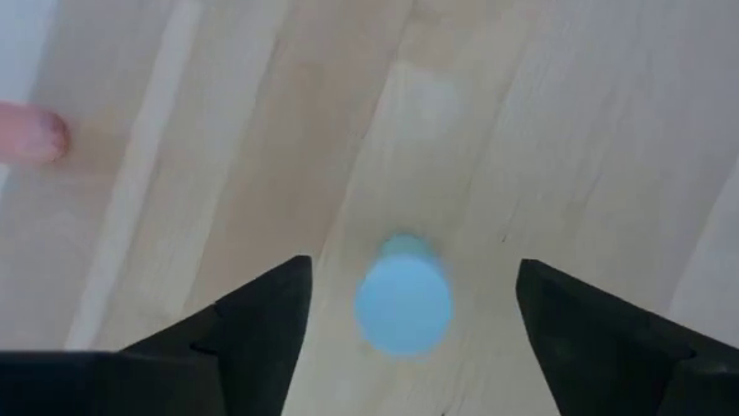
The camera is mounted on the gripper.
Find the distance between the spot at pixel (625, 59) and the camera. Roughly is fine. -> About 155 millimeters
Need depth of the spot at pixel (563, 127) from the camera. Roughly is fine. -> About 159 millimeters
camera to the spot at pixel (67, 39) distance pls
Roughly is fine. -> About 173 millimeters
